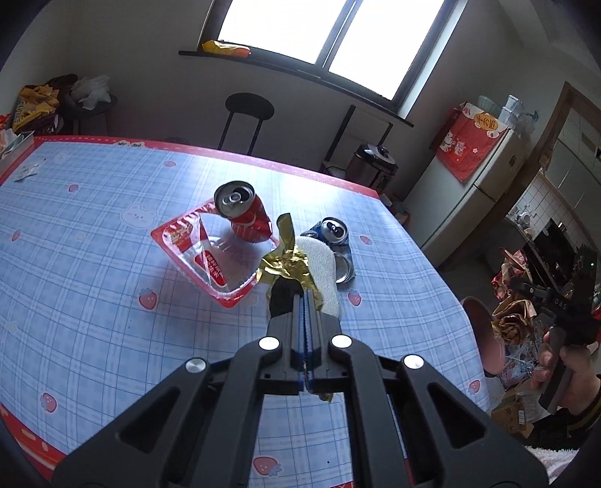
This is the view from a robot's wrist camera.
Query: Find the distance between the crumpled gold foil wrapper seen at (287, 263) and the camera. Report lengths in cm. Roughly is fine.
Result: 14
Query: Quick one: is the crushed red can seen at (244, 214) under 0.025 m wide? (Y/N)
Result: N
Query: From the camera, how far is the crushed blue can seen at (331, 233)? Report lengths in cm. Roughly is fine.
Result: 40
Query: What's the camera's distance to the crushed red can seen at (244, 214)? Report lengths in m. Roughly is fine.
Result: 0.27
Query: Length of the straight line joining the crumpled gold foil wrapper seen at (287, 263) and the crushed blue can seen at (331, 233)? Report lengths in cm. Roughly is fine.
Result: 27
